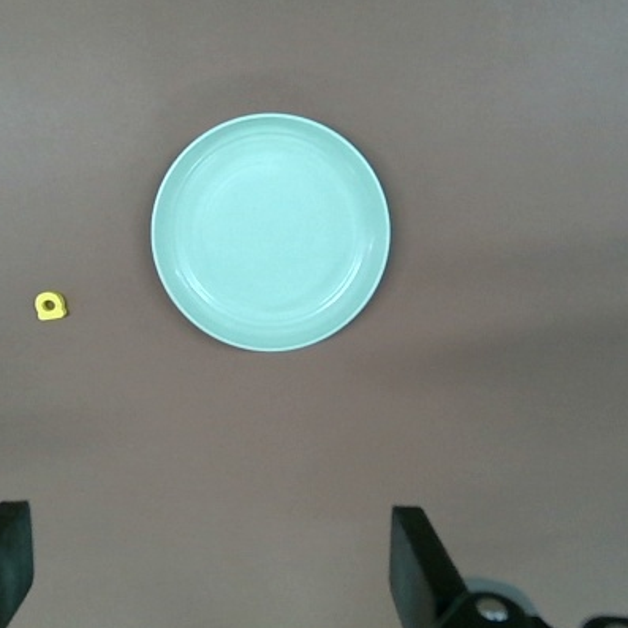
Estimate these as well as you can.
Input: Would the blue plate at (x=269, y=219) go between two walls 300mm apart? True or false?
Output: true
